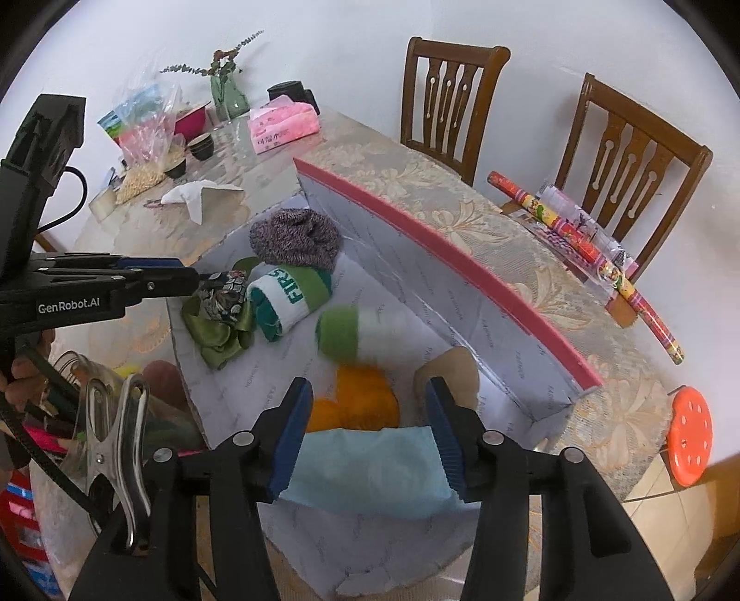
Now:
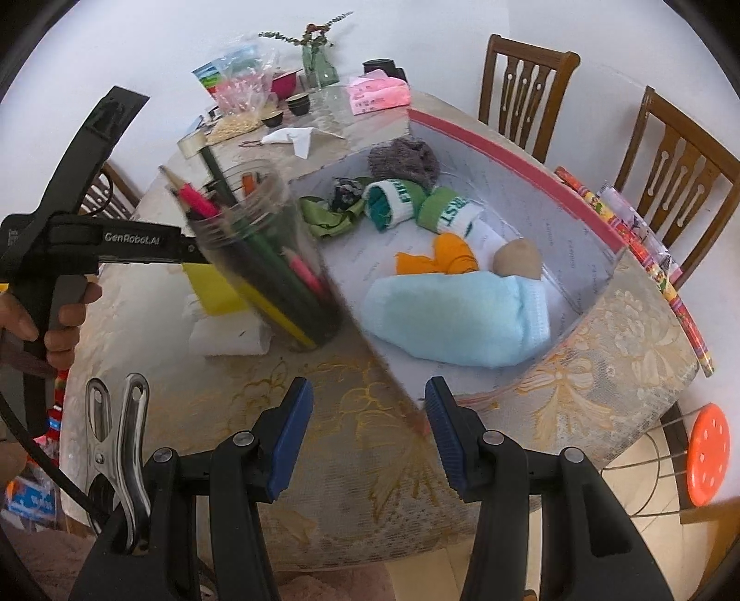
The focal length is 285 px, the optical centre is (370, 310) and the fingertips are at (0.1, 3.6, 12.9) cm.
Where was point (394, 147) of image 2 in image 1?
[272, 228]
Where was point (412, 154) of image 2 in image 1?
[296, 234]
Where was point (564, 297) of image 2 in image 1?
[510, 399]
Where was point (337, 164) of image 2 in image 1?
[218, 250]
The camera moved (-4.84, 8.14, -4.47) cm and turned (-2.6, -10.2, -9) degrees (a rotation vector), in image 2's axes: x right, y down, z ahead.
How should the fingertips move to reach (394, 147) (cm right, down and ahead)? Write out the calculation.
In image 1: (272, 228)
Lens distortion: too large to triangulate
Depth ≈ 24.8 cm
Right of the camera ≈ 2.4 cm
Down from the camera ≈ -16.1 cm
From the fingertips = (right, down, depth) − fingertips = (2.4, -16.1, 24.8) − (0.1, 3.6, 12.9) = (2.3, -19.7, 11.9) cm
Between the fingers? no
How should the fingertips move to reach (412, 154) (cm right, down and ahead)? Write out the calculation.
In image 1: (296, 234)
Lens distortion: too large to triangulate
Depth ≈ 24.2 cm
Right of the camera ≈ 4.0 cm
Down from the camera ≈ -15.0 cm
From the fingertips = (right, down, depth) − fingertips = (4.0, -15.0, 24.2) − (0.1, 3.6, 12.9) = (3.9, -18.6, 11.3) cm
Between the fingers? no
